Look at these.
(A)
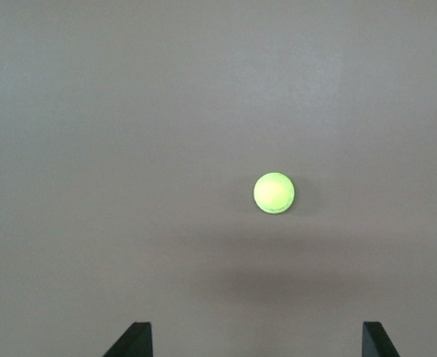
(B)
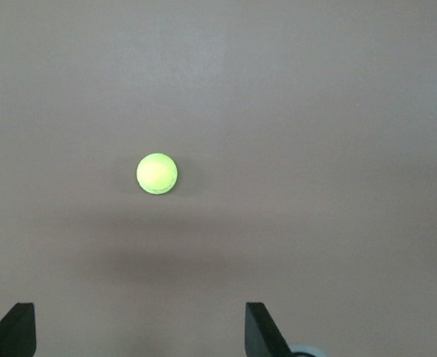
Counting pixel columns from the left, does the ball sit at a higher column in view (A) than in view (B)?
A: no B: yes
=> B
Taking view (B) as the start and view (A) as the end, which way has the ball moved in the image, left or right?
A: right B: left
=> A
